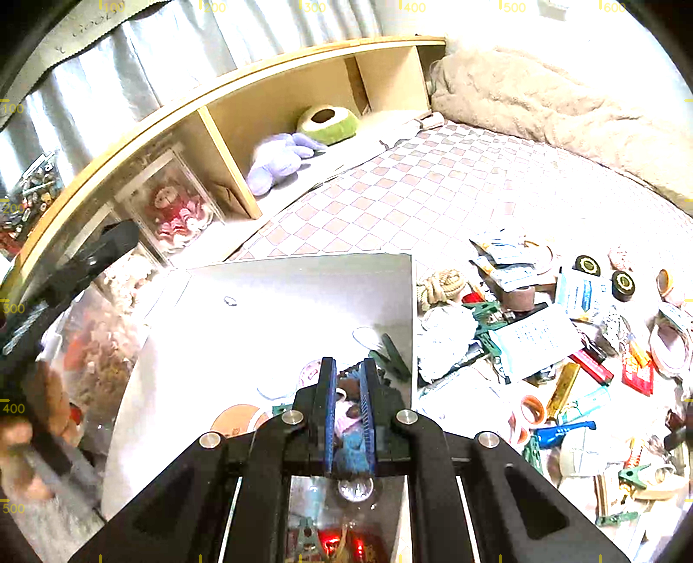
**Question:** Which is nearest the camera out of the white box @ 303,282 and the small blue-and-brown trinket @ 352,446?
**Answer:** small blue-and-brown trinket

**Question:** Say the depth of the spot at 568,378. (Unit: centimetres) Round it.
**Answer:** 21

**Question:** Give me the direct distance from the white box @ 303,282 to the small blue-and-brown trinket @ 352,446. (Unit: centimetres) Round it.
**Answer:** 16

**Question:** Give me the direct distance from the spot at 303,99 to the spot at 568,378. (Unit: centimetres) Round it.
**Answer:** 91

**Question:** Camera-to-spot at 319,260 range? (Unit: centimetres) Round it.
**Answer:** 24

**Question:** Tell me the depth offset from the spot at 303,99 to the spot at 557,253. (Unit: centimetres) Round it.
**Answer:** -33

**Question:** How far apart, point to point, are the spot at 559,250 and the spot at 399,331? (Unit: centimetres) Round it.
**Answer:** 30

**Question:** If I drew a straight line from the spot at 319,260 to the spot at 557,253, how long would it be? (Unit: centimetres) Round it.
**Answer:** 36

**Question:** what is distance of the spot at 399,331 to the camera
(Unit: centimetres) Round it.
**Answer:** 30

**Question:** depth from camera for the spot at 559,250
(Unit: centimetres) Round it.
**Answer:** 32

